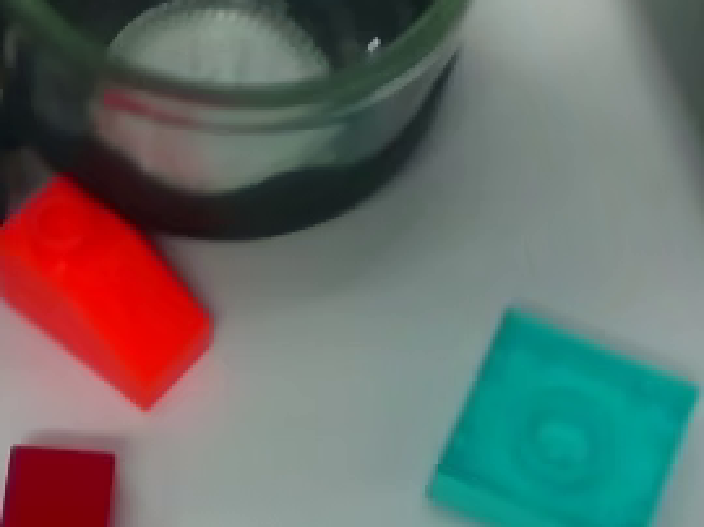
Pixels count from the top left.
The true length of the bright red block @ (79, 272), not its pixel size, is 3.5 cm.
